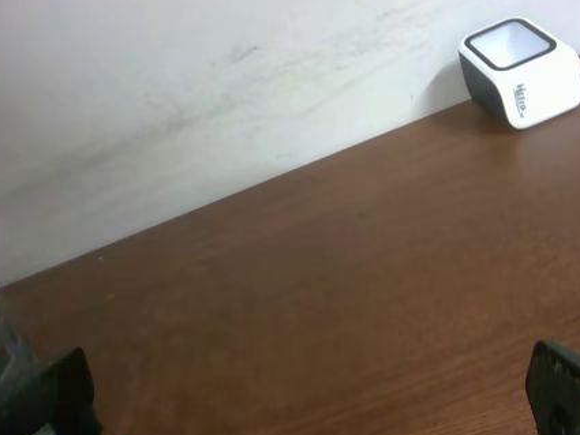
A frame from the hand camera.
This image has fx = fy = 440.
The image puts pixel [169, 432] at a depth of 330 mm.
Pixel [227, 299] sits 443 mm from the camera.
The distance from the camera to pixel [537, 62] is 446 mm.
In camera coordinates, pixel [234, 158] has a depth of 635 mm.
